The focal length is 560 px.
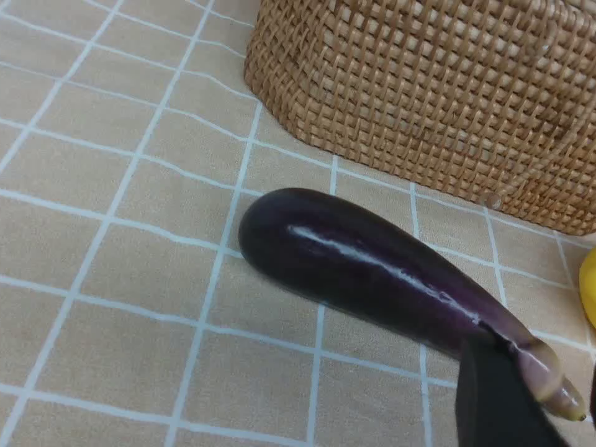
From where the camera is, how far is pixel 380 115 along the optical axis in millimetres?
279

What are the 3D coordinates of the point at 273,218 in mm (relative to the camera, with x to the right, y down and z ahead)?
(-10, -2, 219)

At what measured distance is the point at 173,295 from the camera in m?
0.223

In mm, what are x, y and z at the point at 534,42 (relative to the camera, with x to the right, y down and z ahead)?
(105, -80, 244)

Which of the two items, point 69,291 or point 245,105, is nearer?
point 69,291

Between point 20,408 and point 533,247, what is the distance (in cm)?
26.8

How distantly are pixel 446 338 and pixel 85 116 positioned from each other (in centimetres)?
19.3

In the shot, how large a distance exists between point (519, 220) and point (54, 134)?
0.840 feet

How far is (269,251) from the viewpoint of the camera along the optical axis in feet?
0.720

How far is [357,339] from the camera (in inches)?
9.28

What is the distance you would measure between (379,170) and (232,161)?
83 mm

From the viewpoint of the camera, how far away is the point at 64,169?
0.246m

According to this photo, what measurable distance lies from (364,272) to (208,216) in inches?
3.13

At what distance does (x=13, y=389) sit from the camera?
18.1 centimetres

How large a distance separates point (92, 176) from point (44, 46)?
0.314 ft

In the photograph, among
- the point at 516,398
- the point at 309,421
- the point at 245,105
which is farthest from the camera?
the point at 245,105

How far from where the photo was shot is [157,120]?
28.8cm

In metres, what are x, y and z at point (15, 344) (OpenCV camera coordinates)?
(-0.093, 0.040, 0.191)

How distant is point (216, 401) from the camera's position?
0.198 meters

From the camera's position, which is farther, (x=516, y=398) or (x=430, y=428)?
(x=430, y=428)

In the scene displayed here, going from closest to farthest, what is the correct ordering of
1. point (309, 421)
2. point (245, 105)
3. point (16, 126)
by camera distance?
point (309, 421) → point (16, 126) → point (245, 105)

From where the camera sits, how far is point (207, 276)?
233 mm

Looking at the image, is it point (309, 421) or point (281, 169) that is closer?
point (309, 421)
